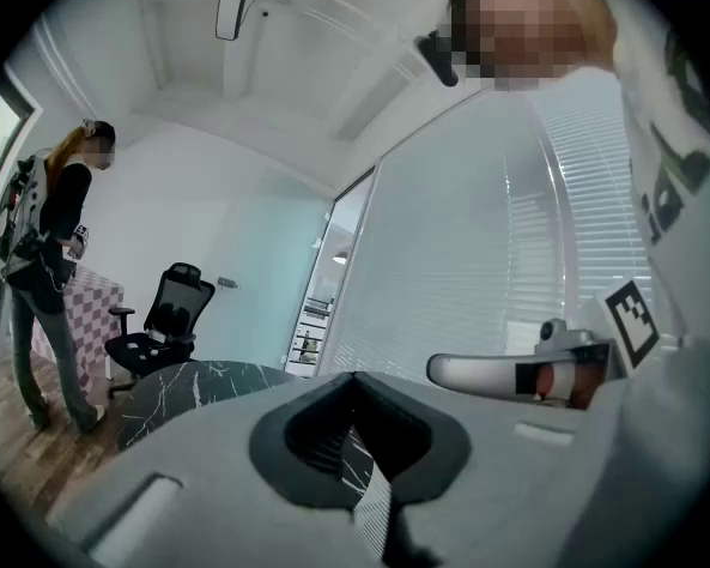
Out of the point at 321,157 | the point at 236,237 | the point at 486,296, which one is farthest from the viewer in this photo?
the point at 321,157

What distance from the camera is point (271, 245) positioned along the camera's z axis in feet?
5.899

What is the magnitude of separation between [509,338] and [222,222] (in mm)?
2216

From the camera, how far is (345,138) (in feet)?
7.418

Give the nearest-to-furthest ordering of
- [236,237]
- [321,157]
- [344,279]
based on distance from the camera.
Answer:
[344,279], [236,237], [321,157]

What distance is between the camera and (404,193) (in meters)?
0.974

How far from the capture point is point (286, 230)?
1882 mm

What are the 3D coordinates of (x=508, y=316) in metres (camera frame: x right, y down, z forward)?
(0.422, 0.089, 0.408)

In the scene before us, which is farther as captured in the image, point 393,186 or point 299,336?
point 299,336

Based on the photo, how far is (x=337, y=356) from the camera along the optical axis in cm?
101.1

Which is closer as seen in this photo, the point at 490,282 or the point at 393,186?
the point at 490,282

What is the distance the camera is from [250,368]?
75.7cm

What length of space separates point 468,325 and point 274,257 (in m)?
1.835

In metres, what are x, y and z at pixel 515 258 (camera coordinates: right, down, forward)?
(0.472, -0.078, 0.429)

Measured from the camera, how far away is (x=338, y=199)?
211.3 centimetres

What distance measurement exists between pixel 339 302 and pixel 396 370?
629 mm

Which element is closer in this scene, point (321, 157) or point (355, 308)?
point (355, 308)

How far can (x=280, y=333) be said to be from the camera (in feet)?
6.111

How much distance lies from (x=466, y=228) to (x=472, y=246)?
0.275 ft

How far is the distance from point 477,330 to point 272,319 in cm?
184.4

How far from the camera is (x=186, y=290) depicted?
3.806 feet

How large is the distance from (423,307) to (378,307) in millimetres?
248

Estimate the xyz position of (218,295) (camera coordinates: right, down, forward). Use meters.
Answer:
(-1.331, 0.107, 1.522)
